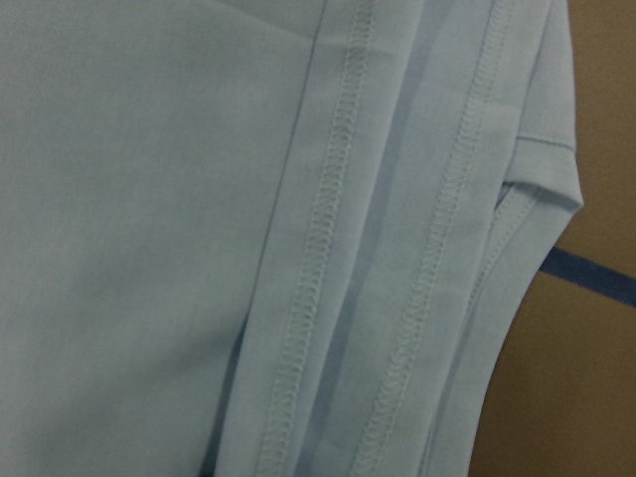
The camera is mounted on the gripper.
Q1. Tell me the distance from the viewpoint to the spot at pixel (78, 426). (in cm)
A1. 13.3 cm

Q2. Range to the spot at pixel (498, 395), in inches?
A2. 5.9 in

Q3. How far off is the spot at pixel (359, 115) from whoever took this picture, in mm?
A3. 156 mm

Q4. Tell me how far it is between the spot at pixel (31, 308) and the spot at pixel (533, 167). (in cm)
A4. 16.7 cm

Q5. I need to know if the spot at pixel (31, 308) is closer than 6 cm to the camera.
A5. no

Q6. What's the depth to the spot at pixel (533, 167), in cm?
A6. 15.8 cm

